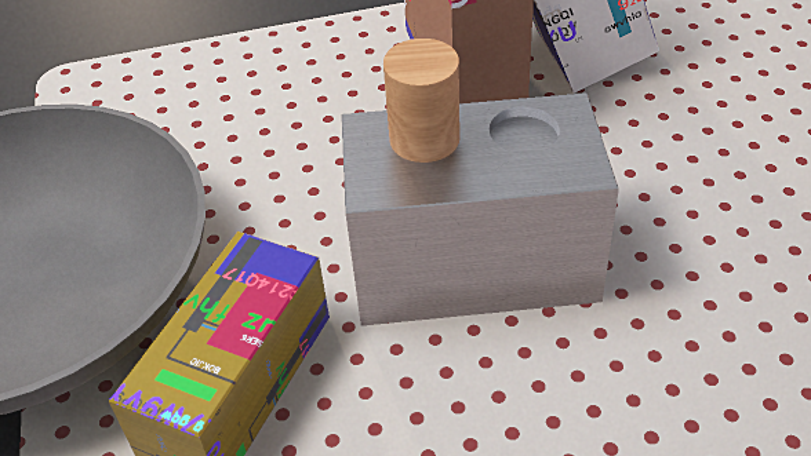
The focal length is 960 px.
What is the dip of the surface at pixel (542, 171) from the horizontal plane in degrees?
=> 0
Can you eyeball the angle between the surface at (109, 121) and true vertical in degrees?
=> 15
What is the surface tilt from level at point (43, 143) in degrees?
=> 58
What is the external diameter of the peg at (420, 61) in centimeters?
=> 2.8
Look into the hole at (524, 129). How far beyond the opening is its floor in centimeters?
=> 0.5
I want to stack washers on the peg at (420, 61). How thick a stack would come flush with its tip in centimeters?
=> 3.8
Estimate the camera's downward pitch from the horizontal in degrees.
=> 48
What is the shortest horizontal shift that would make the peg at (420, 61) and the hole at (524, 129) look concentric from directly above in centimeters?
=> 3.9
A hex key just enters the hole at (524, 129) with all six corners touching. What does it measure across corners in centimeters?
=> 2.8
